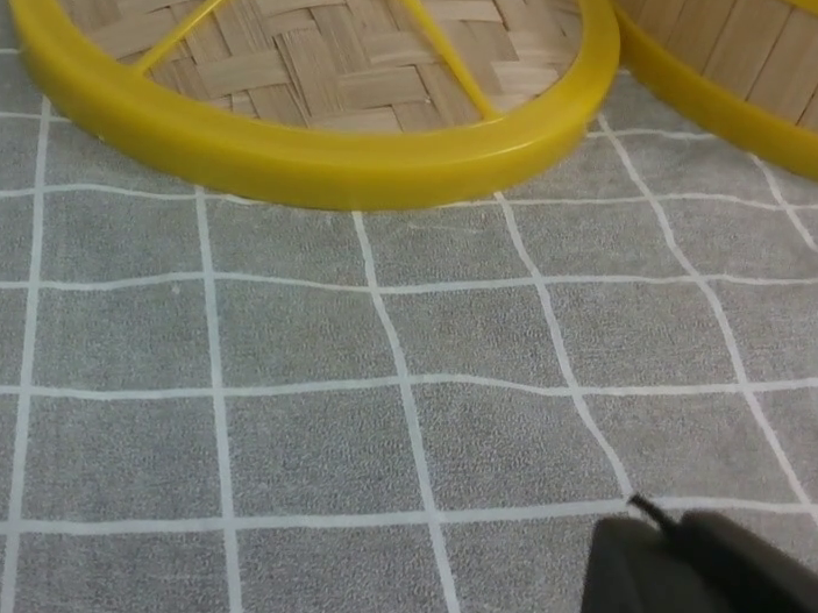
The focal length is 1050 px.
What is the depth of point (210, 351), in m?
0.27
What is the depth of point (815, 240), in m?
0.33
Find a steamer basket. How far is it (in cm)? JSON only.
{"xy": [332, 51], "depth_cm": 33.1}
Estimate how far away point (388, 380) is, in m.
0.27
